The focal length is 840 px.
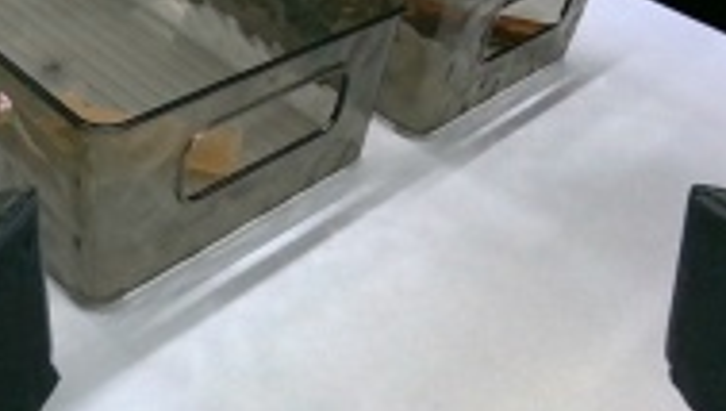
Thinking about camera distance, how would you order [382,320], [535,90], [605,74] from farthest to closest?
1. [605,74]
2. [535,90]
3. [382,320]

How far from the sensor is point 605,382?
30.3cm

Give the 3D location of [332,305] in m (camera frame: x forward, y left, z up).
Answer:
(0.302, 0.012, -0.036)

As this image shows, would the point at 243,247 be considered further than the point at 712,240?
Yes

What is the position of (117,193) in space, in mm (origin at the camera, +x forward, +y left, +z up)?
(246, 74, 4)

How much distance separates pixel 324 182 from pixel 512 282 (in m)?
0.087

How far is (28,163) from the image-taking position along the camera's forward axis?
0.255 meters

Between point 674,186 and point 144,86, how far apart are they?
25.5cm

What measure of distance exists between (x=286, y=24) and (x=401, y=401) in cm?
17.9

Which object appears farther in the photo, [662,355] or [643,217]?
[643,217]

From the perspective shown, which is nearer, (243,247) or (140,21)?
(243,247)

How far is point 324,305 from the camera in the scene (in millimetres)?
301

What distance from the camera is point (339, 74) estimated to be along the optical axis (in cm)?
31.2

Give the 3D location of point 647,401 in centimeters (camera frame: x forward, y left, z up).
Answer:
(30.0, -9.8, -6.8)

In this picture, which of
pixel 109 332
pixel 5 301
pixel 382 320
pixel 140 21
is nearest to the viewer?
pixel 5 301

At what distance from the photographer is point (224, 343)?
27.7 centimetres

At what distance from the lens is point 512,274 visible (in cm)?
33.6

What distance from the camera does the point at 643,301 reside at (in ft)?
1.119

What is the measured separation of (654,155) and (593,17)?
0.489ft

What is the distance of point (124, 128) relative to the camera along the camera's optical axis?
0.232 meters

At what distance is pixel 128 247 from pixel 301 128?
0.128m

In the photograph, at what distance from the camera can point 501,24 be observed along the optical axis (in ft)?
1.379

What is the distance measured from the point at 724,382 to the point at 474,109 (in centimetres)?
34.4
